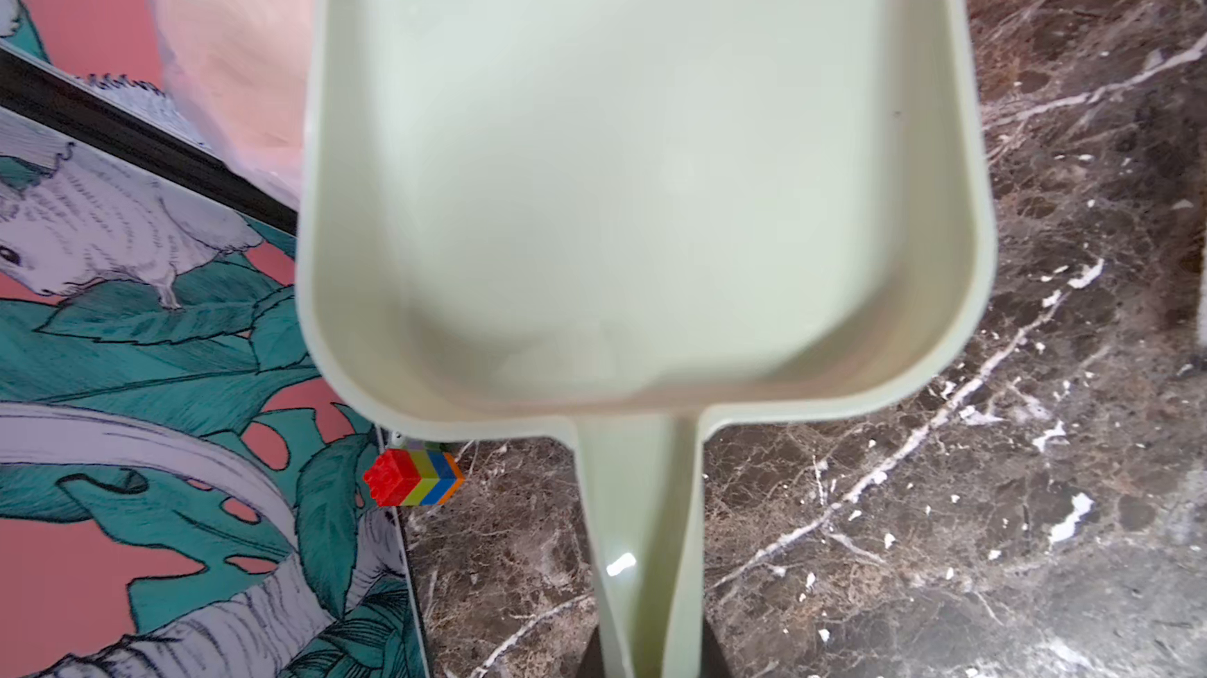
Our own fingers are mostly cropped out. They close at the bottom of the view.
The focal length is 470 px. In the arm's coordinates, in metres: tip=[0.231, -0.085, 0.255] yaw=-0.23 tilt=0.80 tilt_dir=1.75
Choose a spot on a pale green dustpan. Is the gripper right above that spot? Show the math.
Pale green dustpan: at (649, 220)
Where the gripper would land: (787, 549)
Error right in the image ≈ 0.005 m (as if seen from straight overhead; perspective puts the point's pixel left of the landing spot)
Error up in the image ≈ 0.084 m
Image right, in the arm's axes = (cos(yaw), sin(yaw)) = (cos(-0.23), sin(-0.23)) = (0.974, -0.228)
Image up, in the arm's axes = (-sin(yaw), cos(yaw)) = (0.228, 0.974)
Move = error right × image right + error up × image up = 0.005 × (0.974, -0.228) + 0.084 × (0.228, 0.974) = (0.024, 0.081) m
Goal = tip + move = (0.231, -0.085) + (0.024, 0.081) = (0.255, -0.004) m
Distance to move = √(0.024² + 0.081²) = 0.084 m
Lined up (within 0.02 m)? 0.084 ≥ 0.02, so no
